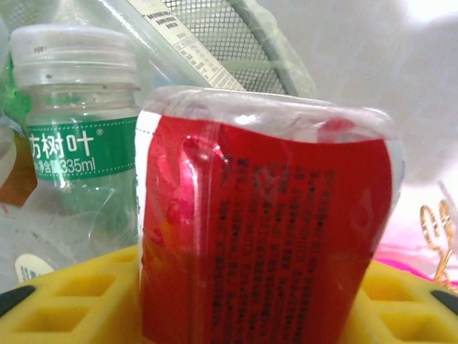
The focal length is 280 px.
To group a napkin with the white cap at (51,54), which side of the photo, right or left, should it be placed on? Left
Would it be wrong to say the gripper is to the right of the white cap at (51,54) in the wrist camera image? No
